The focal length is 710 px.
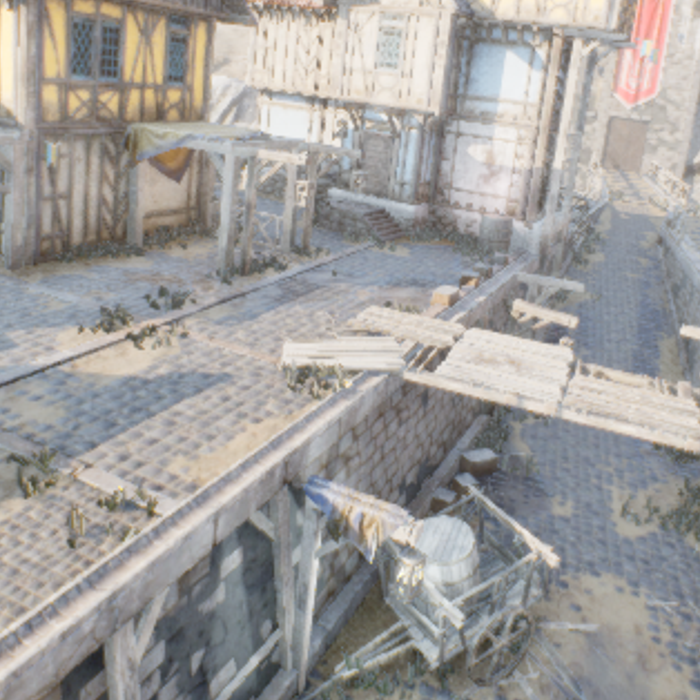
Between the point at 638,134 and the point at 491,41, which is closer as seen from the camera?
the point at 491,41

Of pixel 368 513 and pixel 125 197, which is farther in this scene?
pixel 125 197

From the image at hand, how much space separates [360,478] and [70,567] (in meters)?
5.43

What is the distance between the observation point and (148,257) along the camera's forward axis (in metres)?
17.3

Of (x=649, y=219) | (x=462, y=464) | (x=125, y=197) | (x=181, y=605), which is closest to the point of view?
(x=181, y=605)

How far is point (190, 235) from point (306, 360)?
902cm

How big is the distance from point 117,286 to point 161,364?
4.10m

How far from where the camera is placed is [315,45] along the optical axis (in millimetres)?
23784

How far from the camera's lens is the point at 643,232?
32.0m

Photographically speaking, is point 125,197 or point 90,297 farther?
point 125,197

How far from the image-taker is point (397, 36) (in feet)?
68.4

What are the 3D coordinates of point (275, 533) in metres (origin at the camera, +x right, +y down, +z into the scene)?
(-0.92, 2.25, 9.81)

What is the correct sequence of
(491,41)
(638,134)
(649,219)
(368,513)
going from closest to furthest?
(368,513), (491,41), (649,219), (638,134)

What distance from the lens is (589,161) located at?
52141 mm

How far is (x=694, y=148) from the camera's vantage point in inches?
1986

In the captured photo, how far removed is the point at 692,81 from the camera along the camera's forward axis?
4807 cm

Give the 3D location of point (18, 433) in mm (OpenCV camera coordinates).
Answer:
(-4093, 941, 9514)

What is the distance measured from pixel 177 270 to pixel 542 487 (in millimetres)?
9400

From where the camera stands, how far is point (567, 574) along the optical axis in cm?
1331

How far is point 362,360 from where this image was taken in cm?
1227

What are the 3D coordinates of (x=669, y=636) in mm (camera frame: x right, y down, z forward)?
(5142, 4443, 12121)

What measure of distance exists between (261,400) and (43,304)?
5461mm

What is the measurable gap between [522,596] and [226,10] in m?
15.7
